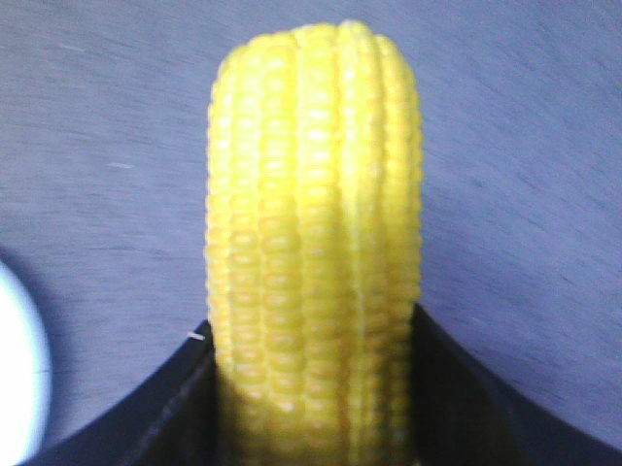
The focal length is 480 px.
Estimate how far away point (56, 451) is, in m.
0.066
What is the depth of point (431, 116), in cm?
33.2
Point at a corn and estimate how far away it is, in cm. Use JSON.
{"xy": [316, 223], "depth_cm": 9.3}
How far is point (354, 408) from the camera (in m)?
0.095
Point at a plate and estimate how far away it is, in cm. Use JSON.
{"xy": [19, 380], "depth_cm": 25.6}
